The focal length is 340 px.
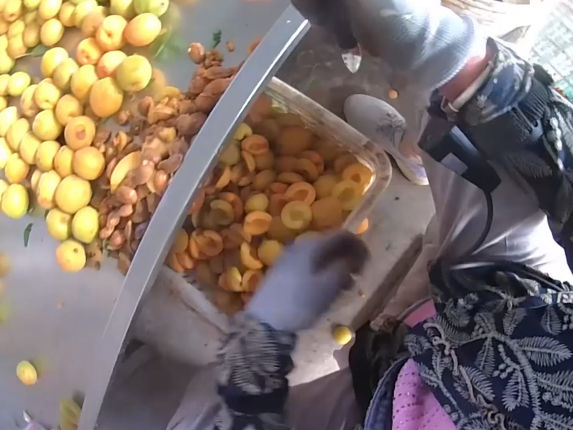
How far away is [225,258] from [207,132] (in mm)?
283

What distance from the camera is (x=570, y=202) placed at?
0.625ft

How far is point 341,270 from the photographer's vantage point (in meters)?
0.305

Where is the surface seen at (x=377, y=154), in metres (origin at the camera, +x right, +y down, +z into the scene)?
(0.124, -0.085, 0.454)

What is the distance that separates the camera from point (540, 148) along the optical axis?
18.4 centimetres

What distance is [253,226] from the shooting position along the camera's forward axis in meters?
0.491

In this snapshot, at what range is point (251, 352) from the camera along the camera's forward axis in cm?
26.3

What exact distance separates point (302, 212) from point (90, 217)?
0.923 ft

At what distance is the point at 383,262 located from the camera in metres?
0.722

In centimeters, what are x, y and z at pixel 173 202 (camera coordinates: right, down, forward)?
(-10.7, -1.3, 31.0)

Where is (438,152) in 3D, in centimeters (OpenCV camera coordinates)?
(10.7, -4.6, 22.4)

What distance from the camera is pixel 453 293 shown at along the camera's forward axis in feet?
1.066

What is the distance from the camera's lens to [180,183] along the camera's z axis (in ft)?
1.013

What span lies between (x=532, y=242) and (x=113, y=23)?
0.544 m

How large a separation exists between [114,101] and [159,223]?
17.2cm

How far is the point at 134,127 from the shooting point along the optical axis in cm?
35.7
